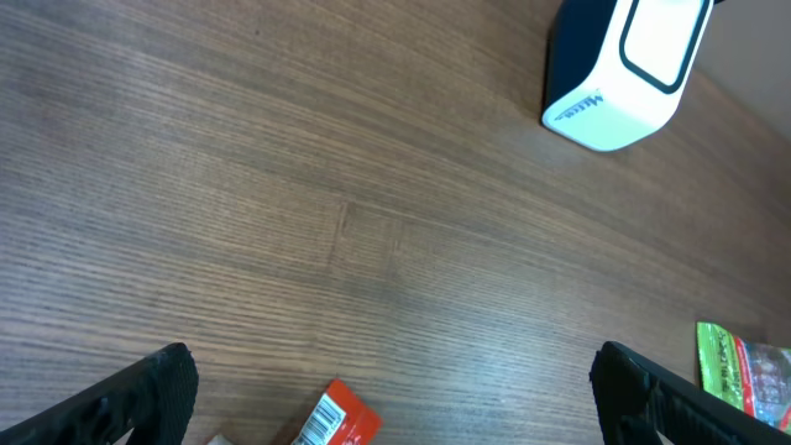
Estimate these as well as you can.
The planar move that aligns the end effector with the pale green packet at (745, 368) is 30.5 centimetres right and 19.5 centimetres down.
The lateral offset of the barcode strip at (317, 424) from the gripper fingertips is 3.8 centimetres left.
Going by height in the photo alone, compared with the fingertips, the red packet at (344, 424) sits lower.
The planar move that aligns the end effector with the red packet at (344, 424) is 2.6 centimetres left and 10.6 centimetres down.
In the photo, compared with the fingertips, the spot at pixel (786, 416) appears lower.
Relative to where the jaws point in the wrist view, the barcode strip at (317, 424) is 10.1 centimetres down.
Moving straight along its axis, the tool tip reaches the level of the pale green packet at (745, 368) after 18.6 centimetres.
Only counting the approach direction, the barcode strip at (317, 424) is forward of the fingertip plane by 6.0 centimetres.
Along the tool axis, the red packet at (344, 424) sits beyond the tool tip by 6.4 centimetres.
